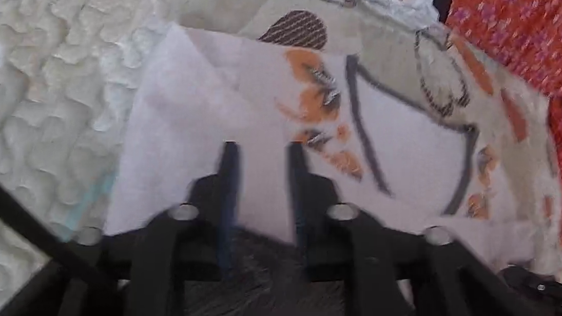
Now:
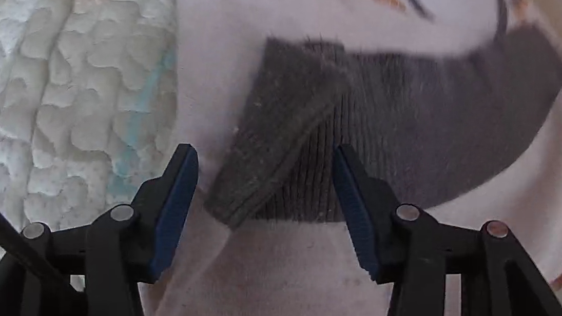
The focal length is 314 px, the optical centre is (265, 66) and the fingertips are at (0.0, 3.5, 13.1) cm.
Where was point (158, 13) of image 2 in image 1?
[108, 128]
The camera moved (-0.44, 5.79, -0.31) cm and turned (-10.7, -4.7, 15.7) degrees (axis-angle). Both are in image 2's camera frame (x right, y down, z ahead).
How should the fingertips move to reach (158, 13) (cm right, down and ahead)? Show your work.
Same point in image 1: (108, 128)
Lens distortion: too large to triangulate
Depth ≈ 17.5 cm
Right of the camera ≈ -6.3 cm
Down from the camera ≈ -3.1 cm
Offset = (right, down, depth) − fingertips = (-6.3, -3.1, 17.5) − (0.0, 3.5, 13.1) = (-6.3, -6.6, 4.4) cm
Is that point where the fingertips would close? no
